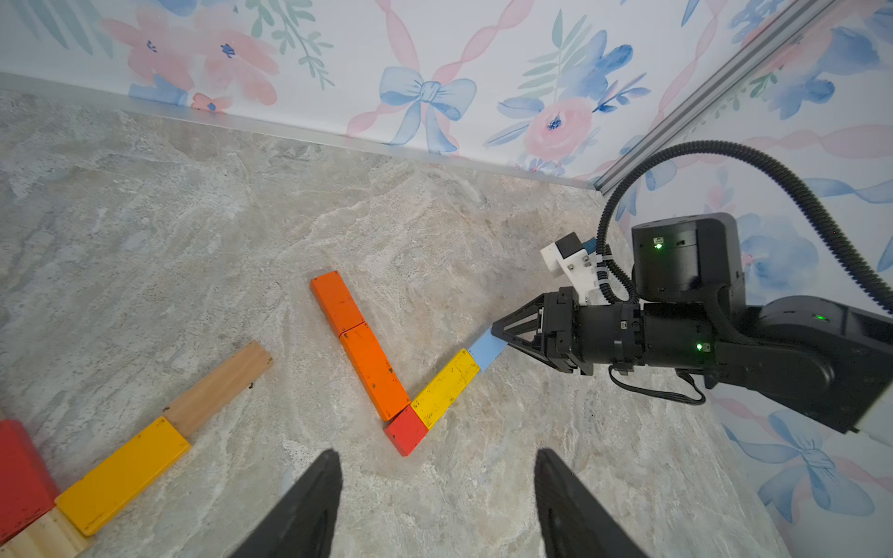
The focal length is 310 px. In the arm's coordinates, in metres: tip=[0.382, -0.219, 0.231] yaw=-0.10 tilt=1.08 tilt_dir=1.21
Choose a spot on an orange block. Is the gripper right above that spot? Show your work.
Orange block: pixel (376, 375)
Spot straight below the gripper: (330, 479)
Offset right in the image ≈ 0.027 m
Offset up in the image ≈ 0.081 m
Image right, in the arm's axes = (cos(yaw), sin(yaw)) = (cos(-0.10), sin(-0.10)) = (0.995, -0.100)
Image up, in the arm's axes = (-sin(yaw), cos(yaw)) = (0.100, 0.995)
Move = offset right · image right + offset up · image up = 0.027 · (0.995, -0.100) + 0.081 · (0.100, 0.995) = (0.035, 0.078) m
Target = tip + move = (0.382, -0.219) + (0.035, 0.078) = (0.417, -0.141) m
Distance to move = √(0.035² + 0.078²) = 0.085 m
Lined up (within 0.02 m)? 0.085 ≥ 0.02, so no
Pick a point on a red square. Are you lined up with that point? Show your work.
Red square: pixel (407, 428)
Spot straight below the gripper: (330, 479)
Offset right in the image ≈ 0.061 m
Offset up in the image ≈ 0.038 m
Image right, in the arm's axes = (cos(yaw), sin(yaw)) = (cos(-0.10), sin(-0.10)) = (0.995, -0.100)
Image up, in the arm's axes = (-sin(yaw), cos(yaw)) = (0.100, 0.995)
Move = offset right · image right + offset up · image up = 0.061 · (0.995, -0.100) + 0.038 · (0.100, 0.995) = (0.064, 0.032) m
Target = tip + move = (0.382, -0.219) + (0.064, 0.032) = (0.446, -0.187) m
Distance to move = √(0.064² + 0.032²) = 0.072 m
Lined up (within 0.02 m)? 0.072 ≥ 0.02, so no
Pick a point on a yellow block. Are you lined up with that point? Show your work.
Yellow block: pixel (91, 502)
Spot straight below the gripper: (330, 479)
Offset right in the image ≈ -0.142 m
Offset up in the image ≈ -0.013 m
Image right, in the arm's axes = (cos(yaw), sin(yaw)) = (cos(-0.10), sin(-0.10)) = (0.995, -0.100)
Image up, in the arm's axes = (-sin(yaw), cos(yaw)) = (0.100, 0.995)
Move = offset right · image right + offset up · image up = -0.142 · (0.995, -0.100) + (-0.013) · (0.100, 0.995) = (-0.143, 0.001) m
Target = tip + move = (0.382, -0.219) + (-0.143, 0.001) = (0.239, -0.218) m
Distance to move = √((-0.143)² + 0.001²) = 0.143 m
Lined up (within 0.02 m)? 0.143 ≥ 0.02, so no
